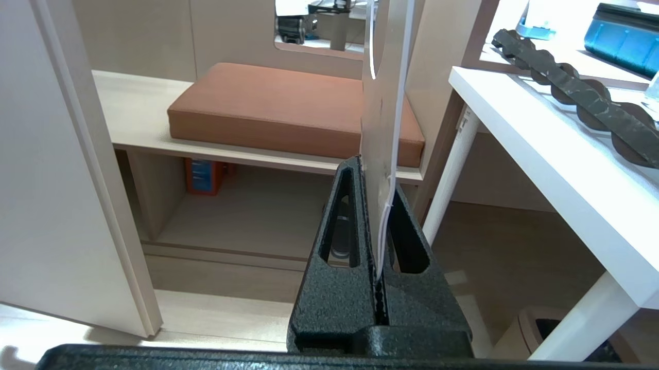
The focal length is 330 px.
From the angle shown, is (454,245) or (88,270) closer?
(88,270)

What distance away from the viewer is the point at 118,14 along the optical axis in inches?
44.74

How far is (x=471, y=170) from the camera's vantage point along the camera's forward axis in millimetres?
1503

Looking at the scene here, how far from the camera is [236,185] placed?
1337 millimetres

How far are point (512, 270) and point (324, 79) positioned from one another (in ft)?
3.315

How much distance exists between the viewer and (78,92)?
52.1 centimetres

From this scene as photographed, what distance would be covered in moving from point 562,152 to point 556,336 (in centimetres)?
22.7

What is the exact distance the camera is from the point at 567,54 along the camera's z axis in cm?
95.7

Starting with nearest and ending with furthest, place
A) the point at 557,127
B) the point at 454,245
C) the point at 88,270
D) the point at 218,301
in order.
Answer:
the point at 557,127 → the point at 88,270 → the point at 218,301 → the point at 454,245

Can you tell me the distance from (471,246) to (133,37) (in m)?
1.498

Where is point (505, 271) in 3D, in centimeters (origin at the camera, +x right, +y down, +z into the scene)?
(66.2, 32.2, 125.9)

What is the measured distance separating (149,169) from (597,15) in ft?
4.623

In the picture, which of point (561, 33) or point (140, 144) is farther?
point (561, 33)

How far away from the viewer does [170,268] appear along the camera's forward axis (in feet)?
3.523

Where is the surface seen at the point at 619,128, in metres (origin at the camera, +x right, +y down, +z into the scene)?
(0.362, -0.073, 0.414)

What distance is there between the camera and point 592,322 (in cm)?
35.9

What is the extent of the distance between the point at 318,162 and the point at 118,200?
1.573 ft

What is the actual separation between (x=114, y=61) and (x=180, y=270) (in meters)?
0.813

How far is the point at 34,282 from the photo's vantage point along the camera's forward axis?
83.2 centimetres

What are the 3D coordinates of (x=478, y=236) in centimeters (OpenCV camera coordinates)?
(62.4, 21.1, 140.5)

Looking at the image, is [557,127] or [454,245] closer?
[557,127]

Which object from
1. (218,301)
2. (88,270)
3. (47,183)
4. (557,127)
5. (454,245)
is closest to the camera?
(557,127)

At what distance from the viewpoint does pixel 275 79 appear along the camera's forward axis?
113.1 centimetres
